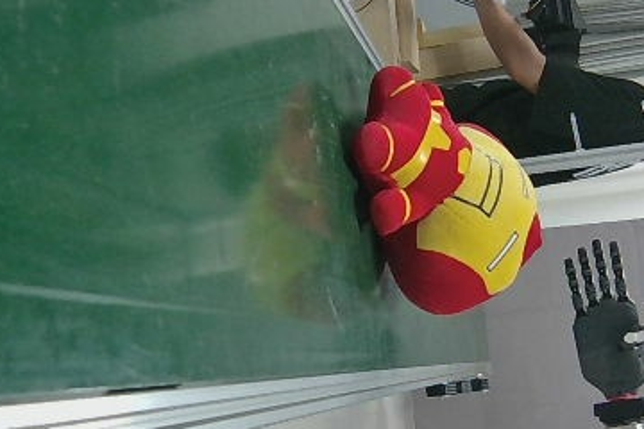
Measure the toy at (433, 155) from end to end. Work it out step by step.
True span ≈ 18.9 cm
Edges: (398, 66), (489, 298)
Span in the image = √((489 - 398)² + (298 - 66)²) = 249 px
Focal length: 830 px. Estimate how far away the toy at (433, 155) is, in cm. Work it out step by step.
Depth = focal length × true span / span in the image = 830 × 18.9 / 249 = 63.0 cm
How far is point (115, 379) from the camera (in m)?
0.227
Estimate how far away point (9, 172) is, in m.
0.190
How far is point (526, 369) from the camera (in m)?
1.766
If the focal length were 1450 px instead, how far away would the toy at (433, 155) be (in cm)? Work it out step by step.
Depth = focal length × true span / span in the image = 1450 × 18.9 / 249 = 110.1 cm
